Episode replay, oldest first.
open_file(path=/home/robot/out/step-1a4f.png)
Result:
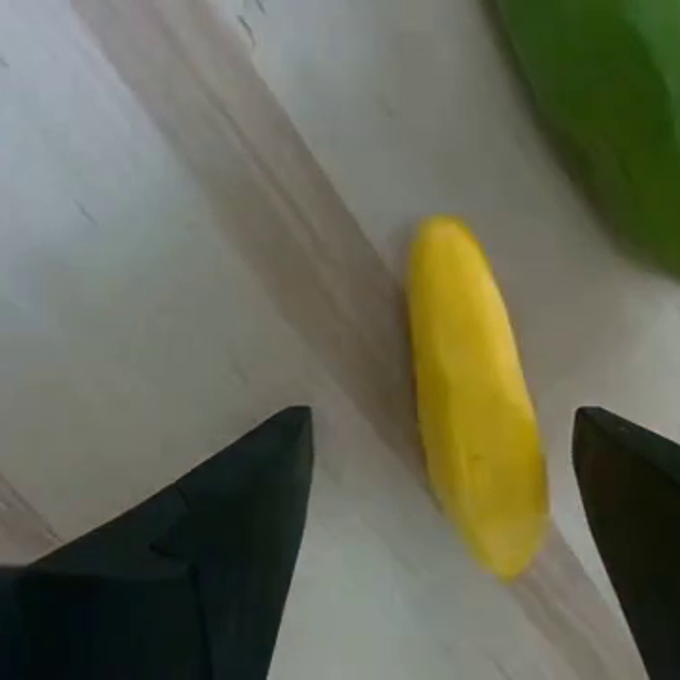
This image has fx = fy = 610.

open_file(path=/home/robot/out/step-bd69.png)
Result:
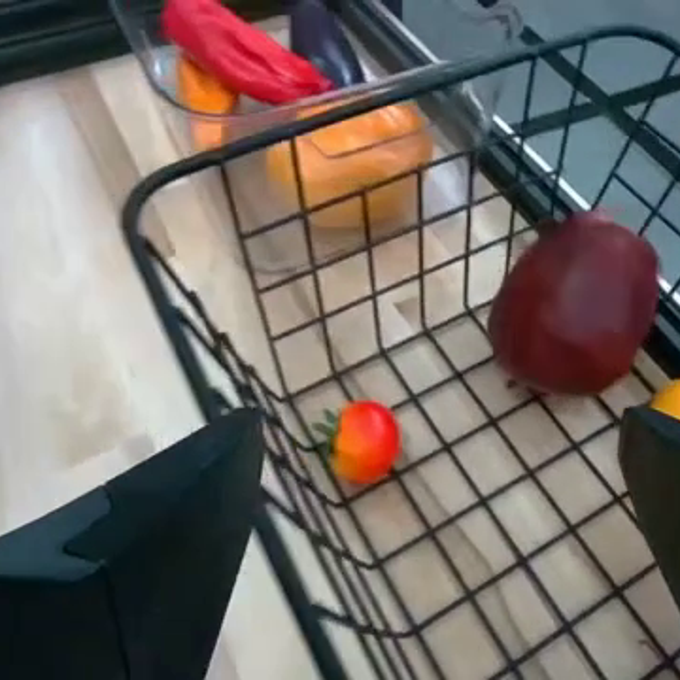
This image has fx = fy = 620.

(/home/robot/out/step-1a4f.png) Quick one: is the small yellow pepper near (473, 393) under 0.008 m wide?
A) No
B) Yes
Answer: A
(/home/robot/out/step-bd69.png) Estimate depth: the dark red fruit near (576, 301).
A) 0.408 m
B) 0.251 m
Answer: B
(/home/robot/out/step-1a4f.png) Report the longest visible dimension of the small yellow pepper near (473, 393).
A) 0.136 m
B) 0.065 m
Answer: B
